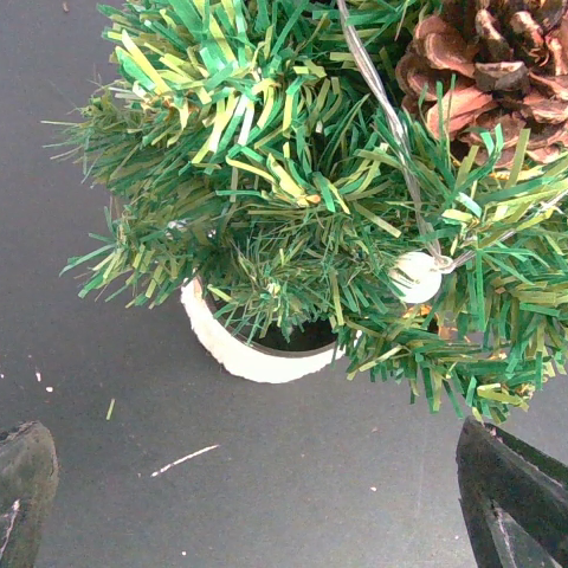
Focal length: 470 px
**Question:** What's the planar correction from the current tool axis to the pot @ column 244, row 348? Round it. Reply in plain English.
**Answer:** Move the gripper 0.01 meters left and 0.07 meters down.

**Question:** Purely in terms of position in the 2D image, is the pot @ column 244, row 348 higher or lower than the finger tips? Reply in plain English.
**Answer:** The pot @ column 244, row 348 is higher in the 2D image.

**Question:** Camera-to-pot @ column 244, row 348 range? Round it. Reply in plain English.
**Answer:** Somewhere near 0.25 meters.

